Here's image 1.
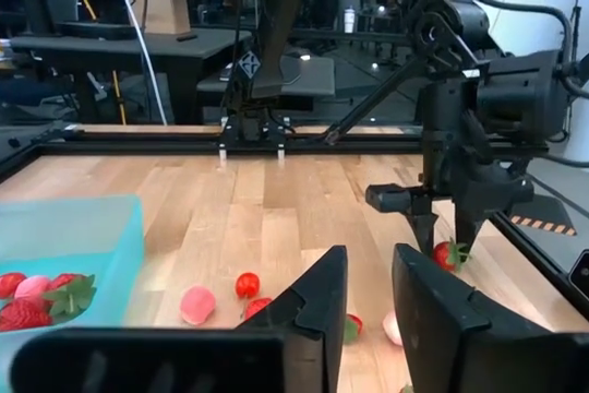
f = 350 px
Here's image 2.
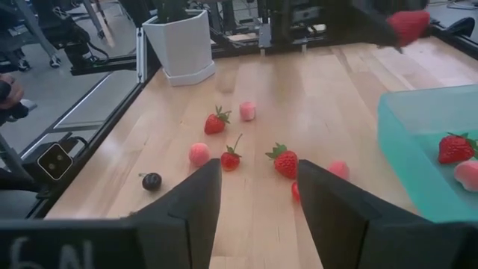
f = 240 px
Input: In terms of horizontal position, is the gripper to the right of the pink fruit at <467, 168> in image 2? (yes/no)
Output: No.
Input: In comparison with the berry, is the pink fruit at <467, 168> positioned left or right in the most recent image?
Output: Right.
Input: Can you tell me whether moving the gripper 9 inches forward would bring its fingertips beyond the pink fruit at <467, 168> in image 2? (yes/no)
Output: Yes.
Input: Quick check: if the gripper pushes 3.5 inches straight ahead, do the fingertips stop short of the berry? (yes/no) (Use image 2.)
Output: Yes.
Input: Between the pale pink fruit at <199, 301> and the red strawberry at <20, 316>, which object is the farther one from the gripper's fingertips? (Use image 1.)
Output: The red strawberry.
